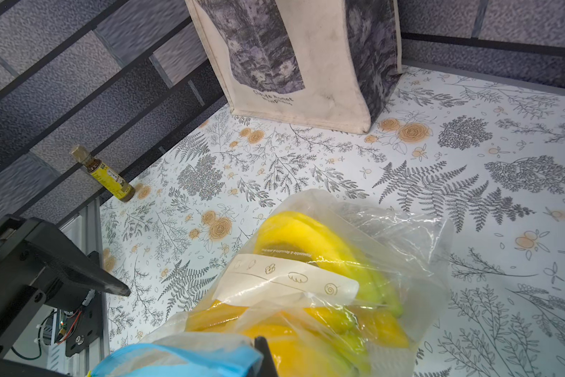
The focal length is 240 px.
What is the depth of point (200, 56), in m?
0.643
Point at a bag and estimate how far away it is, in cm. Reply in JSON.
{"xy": [305, 56], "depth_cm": 36.0}
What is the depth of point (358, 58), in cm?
35.0
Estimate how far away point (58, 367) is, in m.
0.417
